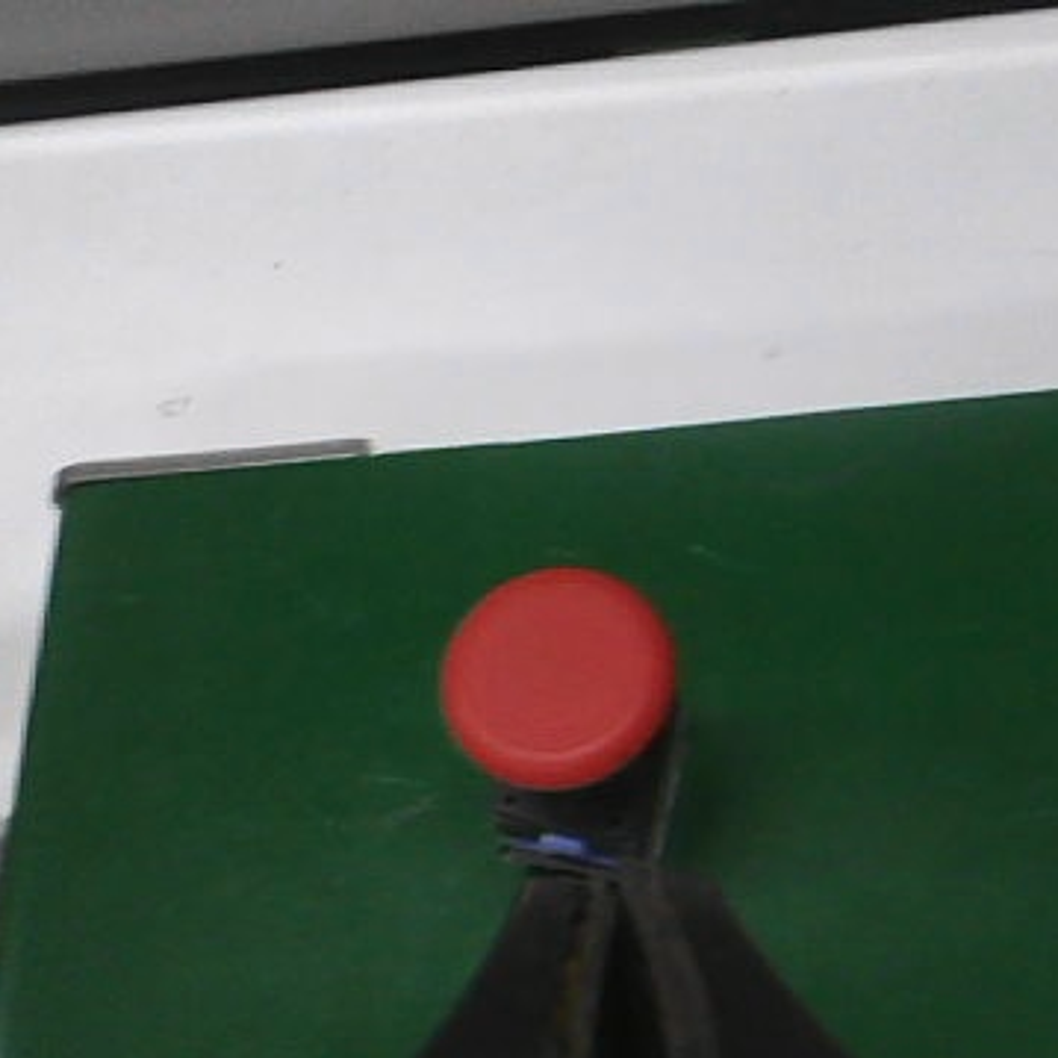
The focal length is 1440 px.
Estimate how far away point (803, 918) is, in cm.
28.6
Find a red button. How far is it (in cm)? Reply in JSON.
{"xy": [561, 661], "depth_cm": 24.1}
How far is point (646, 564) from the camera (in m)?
0.319
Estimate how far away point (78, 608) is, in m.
0.333
